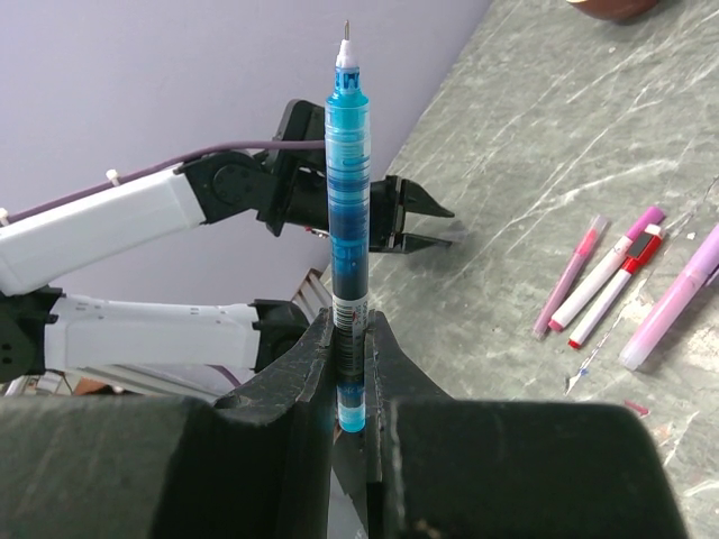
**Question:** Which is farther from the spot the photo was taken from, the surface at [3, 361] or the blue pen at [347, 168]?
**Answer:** the surface at [3, 361]

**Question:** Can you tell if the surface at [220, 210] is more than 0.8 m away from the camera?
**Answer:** nope

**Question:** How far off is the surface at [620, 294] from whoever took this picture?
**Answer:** 0.339 m

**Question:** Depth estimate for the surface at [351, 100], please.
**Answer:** 0.089 m

